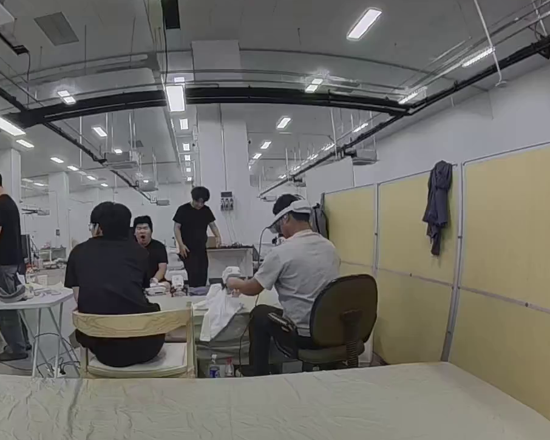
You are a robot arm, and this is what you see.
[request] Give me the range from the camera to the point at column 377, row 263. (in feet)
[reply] 8.9
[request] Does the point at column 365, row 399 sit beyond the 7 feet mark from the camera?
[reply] no
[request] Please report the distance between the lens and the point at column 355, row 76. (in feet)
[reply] 25.5
